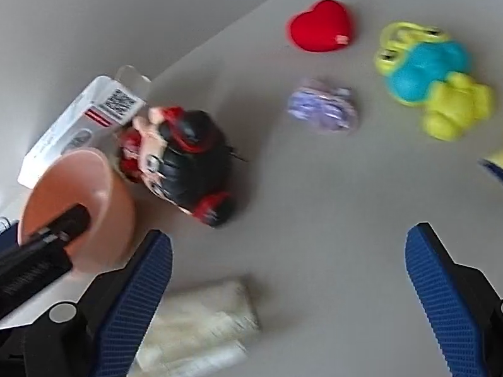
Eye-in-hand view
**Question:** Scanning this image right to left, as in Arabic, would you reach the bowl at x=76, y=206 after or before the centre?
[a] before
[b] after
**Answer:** [b]

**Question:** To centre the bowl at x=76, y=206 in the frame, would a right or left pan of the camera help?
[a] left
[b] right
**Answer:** [a]

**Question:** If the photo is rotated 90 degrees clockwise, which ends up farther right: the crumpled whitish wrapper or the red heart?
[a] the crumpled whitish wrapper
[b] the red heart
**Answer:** [b]

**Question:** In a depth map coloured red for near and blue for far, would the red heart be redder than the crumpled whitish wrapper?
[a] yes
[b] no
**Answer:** [b]

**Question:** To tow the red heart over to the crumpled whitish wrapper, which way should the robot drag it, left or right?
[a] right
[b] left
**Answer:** [b]

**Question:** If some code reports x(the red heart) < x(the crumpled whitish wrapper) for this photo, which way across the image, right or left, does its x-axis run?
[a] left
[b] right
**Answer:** [a]

